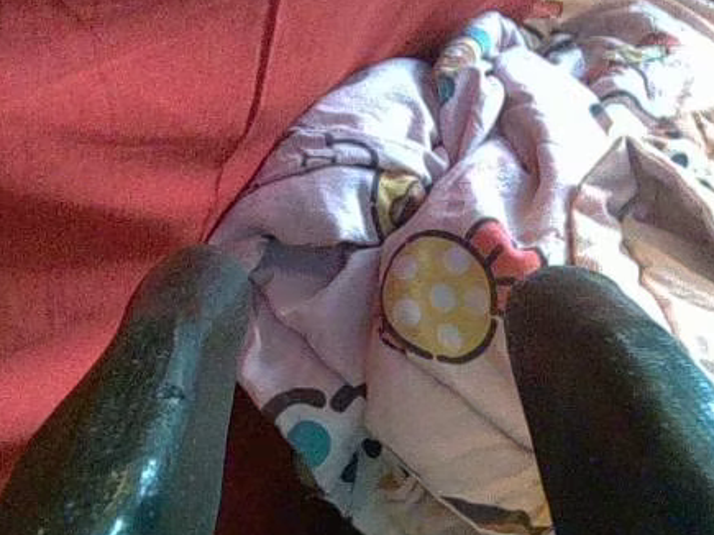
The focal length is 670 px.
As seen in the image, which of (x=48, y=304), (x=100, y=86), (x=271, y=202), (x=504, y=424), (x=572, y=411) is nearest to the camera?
(x=572, y=411)

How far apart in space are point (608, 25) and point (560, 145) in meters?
0.47

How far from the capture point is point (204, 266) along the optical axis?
94 millimetres

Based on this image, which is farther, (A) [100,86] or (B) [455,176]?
(B) [455,176]

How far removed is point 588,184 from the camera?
0.37 m

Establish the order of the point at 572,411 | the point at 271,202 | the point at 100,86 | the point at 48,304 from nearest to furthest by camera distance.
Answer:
the point at 572,411
the point at 100,86
the point at 48,304
the point at 271,202

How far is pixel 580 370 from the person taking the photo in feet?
0.26

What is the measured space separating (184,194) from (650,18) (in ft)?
2.22

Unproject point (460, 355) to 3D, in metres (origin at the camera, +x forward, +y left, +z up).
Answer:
(0.342, -0.052, -0.045)

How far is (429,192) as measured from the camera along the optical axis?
0.41 metres

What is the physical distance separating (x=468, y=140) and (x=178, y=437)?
0.39m

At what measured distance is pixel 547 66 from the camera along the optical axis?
0.59 m

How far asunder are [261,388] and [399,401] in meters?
0.08

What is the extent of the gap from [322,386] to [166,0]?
0.23 metres

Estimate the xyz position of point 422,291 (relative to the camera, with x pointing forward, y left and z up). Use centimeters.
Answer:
(35.3, -3.4, -1.3)

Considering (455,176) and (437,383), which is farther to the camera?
(455,176)

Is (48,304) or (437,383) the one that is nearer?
(48,304)

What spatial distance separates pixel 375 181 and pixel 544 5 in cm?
67.3

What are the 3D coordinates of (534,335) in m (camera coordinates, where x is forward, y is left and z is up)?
(0.096, -0.025, -0.010)

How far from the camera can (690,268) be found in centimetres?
37.0

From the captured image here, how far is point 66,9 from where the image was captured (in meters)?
0.15

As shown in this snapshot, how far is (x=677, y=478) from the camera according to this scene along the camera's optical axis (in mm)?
61

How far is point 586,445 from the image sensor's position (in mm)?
78
